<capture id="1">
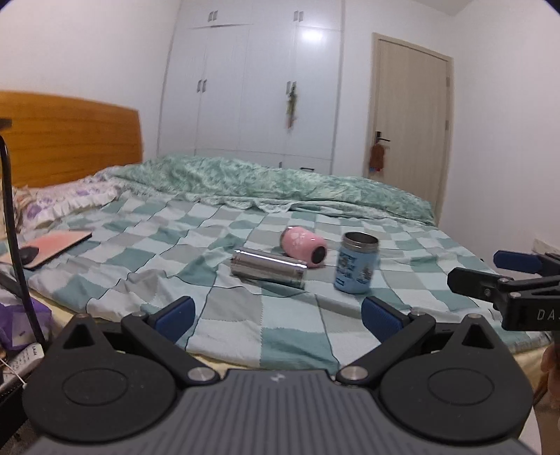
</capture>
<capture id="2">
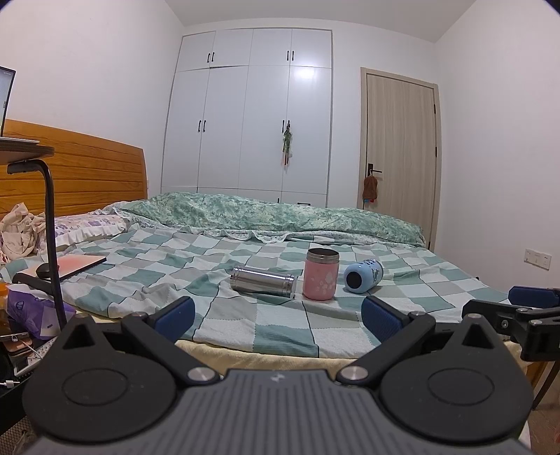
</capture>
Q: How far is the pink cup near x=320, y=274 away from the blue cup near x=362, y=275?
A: ~12.9 centimetres
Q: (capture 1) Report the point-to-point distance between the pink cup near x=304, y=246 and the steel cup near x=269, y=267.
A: ~13.5 centimetres
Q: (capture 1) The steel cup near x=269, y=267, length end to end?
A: ~15.1 centimetres
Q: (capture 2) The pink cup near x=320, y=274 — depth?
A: ~57.6 centimetres
